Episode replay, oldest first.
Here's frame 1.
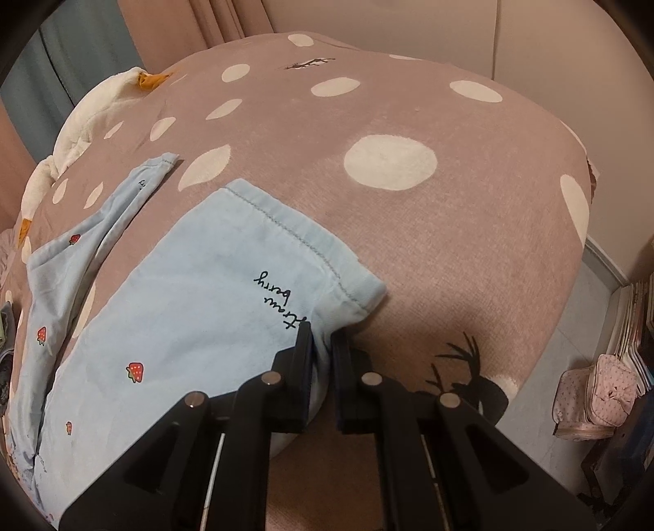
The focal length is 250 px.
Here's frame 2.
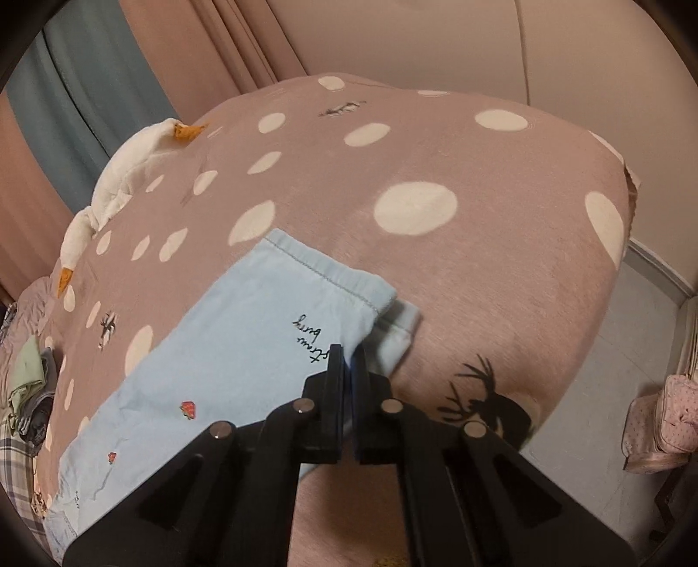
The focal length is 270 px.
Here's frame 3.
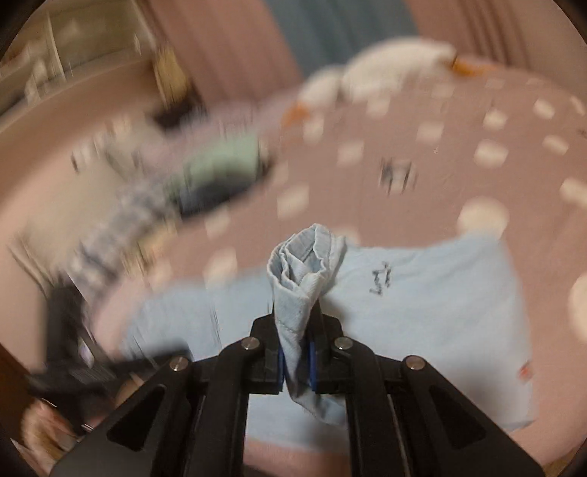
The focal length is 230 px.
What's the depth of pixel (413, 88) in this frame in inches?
about 18.9 in
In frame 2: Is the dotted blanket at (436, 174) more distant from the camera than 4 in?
yes
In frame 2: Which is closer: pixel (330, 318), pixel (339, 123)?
pixel (330, 318)
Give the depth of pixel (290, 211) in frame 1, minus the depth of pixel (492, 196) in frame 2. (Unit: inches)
-1.4 in
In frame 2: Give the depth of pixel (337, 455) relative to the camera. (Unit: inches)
about 2.6 in
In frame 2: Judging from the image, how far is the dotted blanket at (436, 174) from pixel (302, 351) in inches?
about 7.2 in
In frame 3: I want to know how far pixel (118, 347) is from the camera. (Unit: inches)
about 12.8 in
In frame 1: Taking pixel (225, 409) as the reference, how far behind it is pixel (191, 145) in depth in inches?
about 7.7 in
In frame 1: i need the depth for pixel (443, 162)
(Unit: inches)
about 5.9 in
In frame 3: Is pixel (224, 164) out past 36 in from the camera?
no
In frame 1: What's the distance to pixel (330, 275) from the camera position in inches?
about 4.5 in
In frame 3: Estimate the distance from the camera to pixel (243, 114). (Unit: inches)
about 45.8 in
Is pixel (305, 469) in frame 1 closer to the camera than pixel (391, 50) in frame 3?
yes
